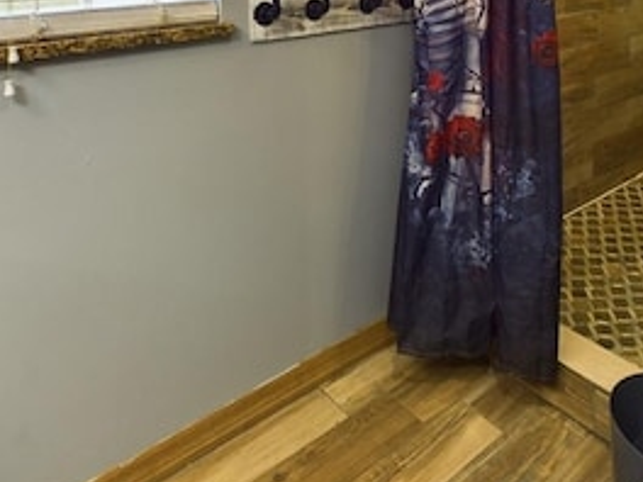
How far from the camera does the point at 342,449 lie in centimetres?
196

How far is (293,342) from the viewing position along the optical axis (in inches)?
82.7

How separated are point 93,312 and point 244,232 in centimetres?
41

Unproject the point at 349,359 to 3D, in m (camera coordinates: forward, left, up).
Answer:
(2.23, -0.09, -0.34)

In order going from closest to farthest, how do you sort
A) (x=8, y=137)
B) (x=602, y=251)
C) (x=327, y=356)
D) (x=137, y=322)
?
1. (x=8, y=137)
2. (x=137, y=322)
3. (x=327, y=356)
4. (x=602, y=251)

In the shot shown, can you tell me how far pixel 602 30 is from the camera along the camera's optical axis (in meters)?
3.10

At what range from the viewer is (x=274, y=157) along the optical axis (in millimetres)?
1884

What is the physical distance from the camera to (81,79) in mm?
1517

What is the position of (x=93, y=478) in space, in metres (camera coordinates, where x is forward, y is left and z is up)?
(1.81, 0.52, -0.52)

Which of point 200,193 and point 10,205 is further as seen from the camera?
point 200,193

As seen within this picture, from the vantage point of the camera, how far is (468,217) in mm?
2012

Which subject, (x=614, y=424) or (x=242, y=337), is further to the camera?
(x=242, y=337)

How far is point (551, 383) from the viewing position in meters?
2.08

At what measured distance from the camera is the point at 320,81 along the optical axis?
191cm

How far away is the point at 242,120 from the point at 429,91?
1.81 feet

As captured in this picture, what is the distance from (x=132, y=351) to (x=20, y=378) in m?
0.25

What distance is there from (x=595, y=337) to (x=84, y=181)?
163 cm

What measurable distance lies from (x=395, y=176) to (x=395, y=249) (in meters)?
0.22

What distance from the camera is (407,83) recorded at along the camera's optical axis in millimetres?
2120

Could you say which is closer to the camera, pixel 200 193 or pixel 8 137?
pixel 8 137

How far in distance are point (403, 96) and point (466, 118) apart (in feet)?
0.86

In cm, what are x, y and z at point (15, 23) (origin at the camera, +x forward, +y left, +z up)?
(141, 61, 45)

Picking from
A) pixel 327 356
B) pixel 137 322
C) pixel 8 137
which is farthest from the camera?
pixel 327 356
